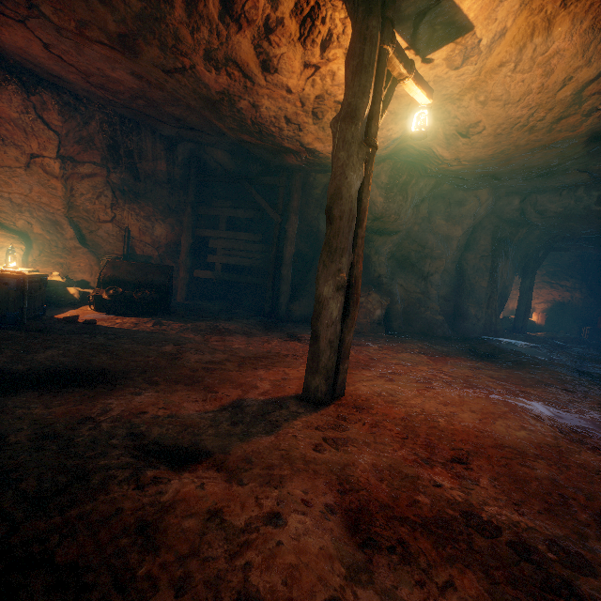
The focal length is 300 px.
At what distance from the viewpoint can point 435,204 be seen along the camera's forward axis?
33.7 feet

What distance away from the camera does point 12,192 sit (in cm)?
806

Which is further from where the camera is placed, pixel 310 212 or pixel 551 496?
pixel 310 212

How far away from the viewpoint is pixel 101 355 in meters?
3.94

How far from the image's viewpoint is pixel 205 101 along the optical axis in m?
5.66

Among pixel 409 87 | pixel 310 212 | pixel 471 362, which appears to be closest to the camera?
pixel 409 87

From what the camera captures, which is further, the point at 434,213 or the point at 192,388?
the point at 434,213

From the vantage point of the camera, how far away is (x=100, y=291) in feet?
21.9

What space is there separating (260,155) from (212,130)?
4.49 ft

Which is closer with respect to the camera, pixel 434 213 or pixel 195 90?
pixel 195 90

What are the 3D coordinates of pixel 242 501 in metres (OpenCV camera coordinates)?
(-0.32, 1.13, 1.68)

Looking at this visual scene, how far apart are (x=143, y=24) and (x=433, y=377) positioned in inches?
257

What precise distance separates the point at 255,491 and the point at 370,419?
5.29 ft

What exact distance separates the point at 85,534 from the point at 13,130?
395 inches

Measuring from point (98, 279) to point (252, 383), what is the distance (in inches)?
203

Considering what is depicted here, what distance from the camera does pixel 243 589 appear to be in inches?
48.2

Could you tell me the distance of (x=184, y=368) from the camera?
394 cm

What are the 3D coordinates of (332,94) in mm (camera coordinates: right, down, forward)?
(584, -3716, 5418)

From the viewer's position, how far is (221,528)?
59.1 inches

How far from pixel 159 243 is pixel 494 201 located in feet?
39.2

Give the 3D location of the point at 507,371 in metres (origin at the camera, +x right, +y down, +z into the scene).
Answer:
(3.93, 1.35, 5.70)

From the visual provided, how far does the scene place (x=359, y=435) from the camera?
274 cm

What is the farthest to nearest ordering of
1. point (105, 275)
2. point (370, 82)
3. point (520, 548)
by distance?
1. point (105, 275)
2. point (370, 82)
3. point (520, 548)
